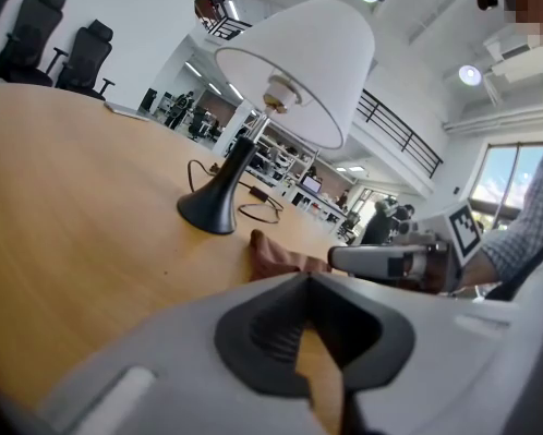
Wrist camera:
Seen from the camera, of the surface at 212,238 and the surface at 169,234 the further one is the surface at 212,238.
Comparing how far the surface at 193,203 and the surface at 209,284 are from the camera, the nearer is the surface at 209,284.
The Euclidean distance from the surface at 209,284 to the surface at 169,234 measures 71 mm.
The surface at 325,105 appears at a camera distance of 115 mm.
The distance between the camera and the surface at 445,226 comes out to 121 mm.
